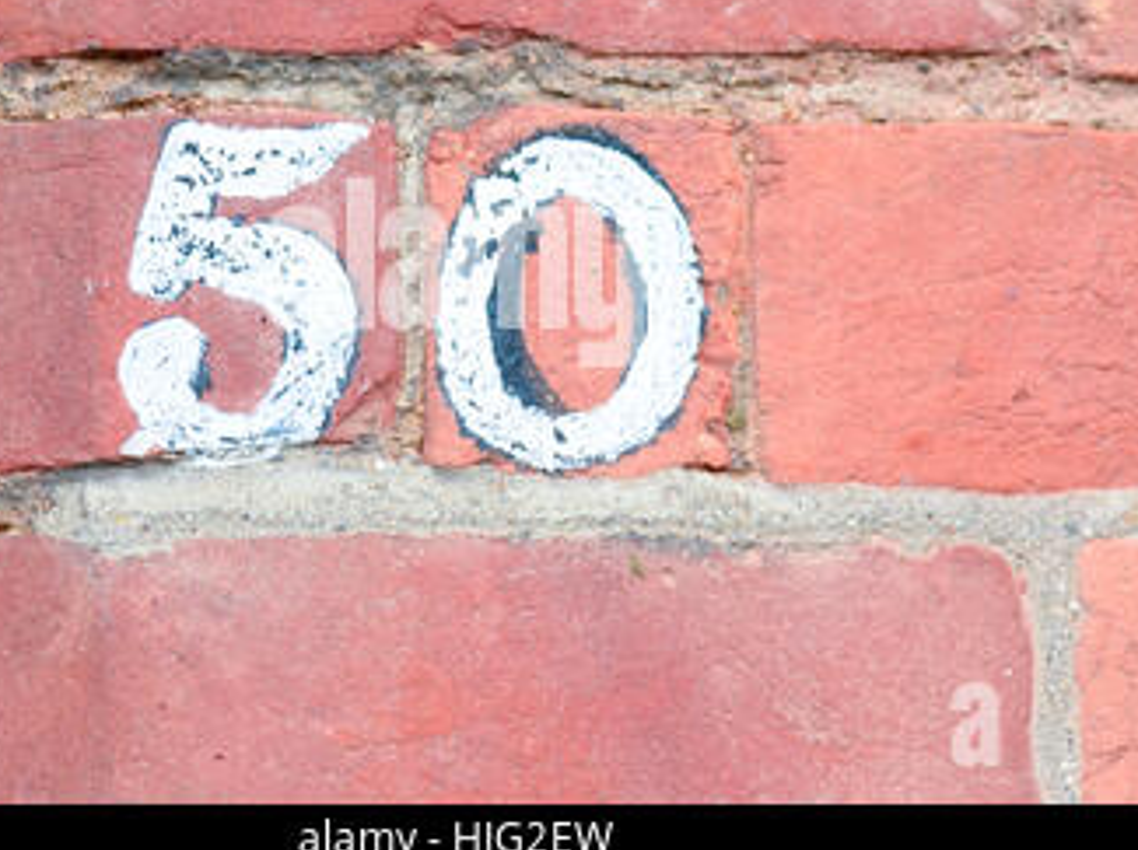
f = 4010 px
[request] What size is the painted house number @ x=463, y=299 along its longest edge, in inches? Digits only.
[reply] 3.9
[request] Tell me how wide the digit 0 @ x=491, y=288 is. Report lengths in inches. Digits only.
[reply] 1.8
